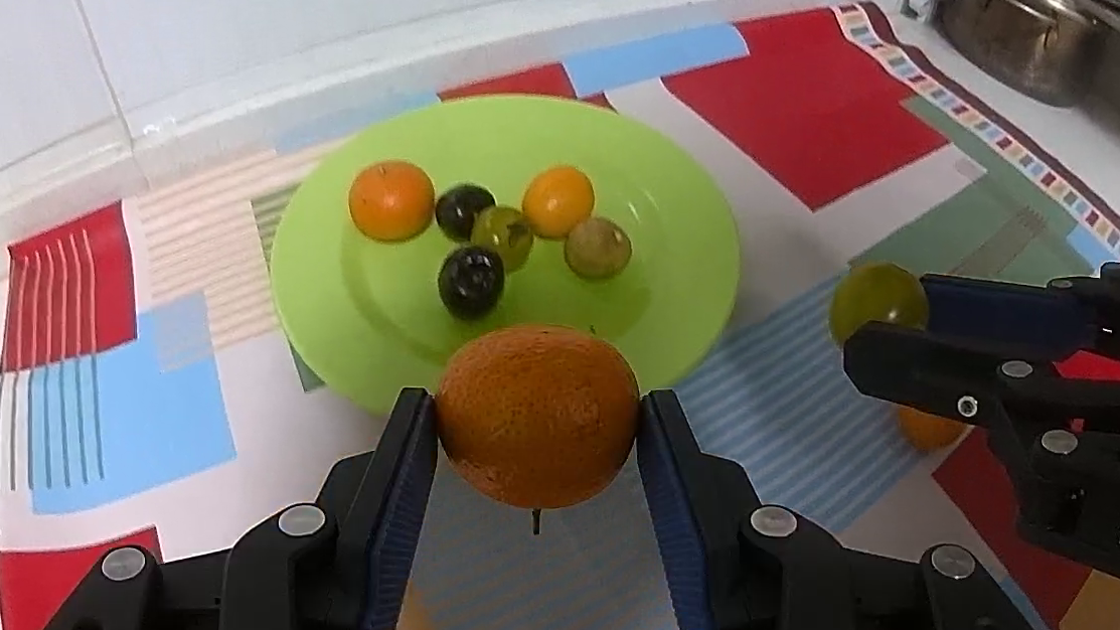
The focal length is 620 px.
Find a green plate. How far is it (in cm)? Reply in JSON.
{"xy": [361, 312], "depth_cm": 25.8}
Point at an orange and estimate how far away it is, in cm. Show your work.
Pixel: (534, 408)
Endpoints: (438, 417), (637, 417)
Size in pixels = 637 - 438 = 199 px
Physical size: about 3.6 cm
Distance = focal length * physical size / size in pixels = 620 * 3.6 / 199 = 11.2 cm
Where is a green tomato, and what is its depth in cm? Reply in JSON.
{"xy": [875, 294], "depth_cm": 14.2}
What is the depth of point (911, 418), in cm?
21.2
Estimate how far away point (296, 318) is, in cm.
24.5
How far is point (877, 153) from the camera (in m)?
0.364
